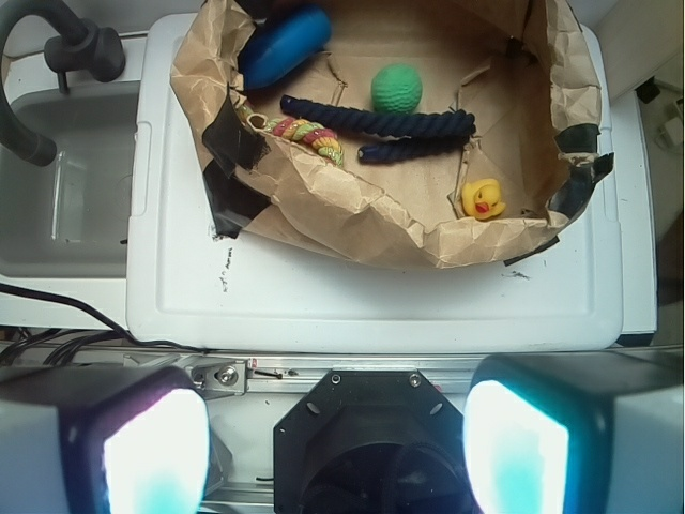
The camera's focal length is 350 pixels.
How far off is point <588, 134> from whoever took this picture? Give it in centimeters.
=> 19.0 centimeters
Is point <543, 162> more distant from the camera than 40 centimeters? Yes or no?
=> no
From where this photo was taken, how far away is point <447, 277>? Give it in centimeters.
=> 28.6 centimeters
